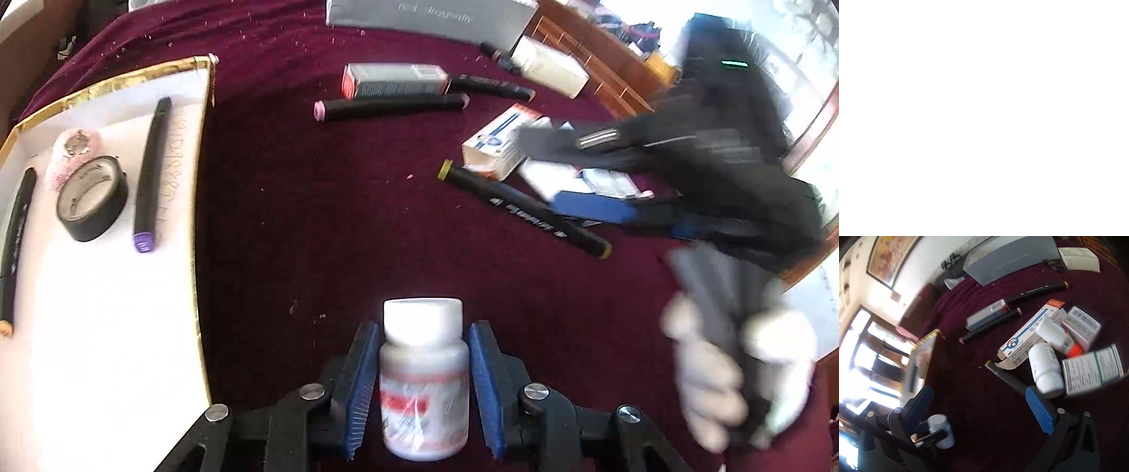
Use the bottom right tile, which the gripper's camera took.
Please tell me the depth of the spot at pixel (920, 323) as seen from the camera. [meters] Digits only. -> 1.300
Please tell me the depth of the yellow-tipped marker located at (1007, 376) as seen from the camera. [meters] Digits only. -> 0.141
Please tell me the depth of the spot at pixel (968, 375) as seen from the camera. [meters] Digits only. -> 0.210
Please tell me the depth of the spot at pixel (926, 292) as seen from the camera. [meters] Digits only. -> 1.352
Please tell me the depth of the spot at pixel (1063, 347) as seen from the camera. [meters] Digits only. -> 0.095
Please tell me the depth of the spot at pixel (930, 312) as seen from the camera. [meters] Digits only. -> 1.412
